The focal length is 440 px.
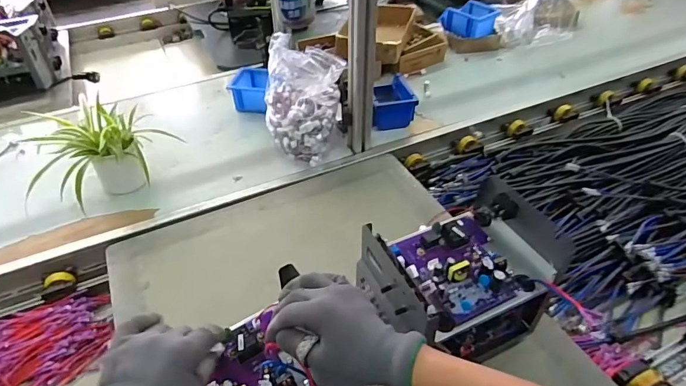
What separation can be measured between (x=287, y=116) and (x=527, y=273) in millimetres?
526

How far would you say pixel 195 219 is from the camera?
815 millimetres

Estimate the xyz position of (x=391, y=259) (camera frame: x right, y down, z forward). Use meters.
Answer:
(0.056, 0.077, 0.519)

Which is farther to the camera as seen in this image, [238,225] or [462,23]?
[462,23]

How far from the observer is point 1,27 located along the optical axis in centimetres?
113.9

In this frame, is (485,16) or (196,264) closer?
(196,264)

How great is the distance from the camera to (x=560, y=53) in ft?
4.264

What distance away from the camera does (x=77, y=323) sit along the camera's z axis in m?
0.718

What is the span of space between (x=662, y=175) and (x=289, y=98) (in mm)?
798

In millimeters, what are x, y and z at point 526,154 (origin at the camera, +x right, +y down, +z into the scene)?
(415, -87, 1024)

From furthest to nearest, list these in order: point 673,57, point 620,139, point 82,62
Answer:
point 82,62, point 673,57, point 620,139

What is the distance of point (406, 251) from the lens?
58.4 cm

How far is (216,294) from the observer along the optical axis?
74.1 centimetres

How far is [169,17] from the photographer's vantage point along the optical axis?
1.621m

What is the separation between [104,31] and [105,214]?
41.73 inches

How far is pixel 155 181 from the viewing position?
888mm

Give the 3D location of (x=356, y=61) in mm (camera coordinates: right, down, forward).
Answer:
(24, -245, 826)

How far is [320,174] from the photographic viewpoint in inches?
34.77

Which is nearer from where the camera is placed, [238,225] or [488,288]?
[488,288]

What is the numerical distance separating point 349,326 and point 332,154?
595mm

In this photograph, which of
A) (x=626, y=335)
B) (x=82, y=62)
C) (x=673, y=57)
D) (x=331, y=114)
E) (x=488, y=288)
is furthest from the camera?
(x=82, y=62)

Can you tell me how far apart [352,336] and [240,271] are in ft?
1.366

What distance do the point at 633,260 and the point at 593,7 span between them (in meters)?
1.203
